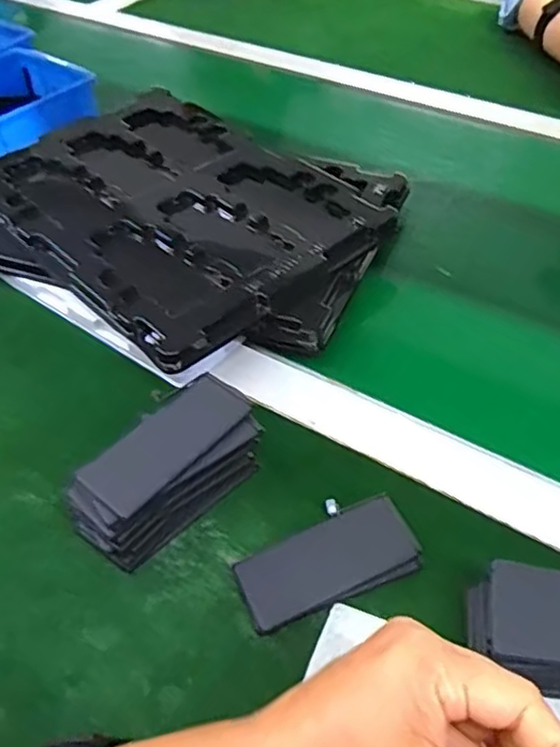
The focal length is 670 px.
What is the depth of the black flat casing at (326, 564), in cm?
37.3
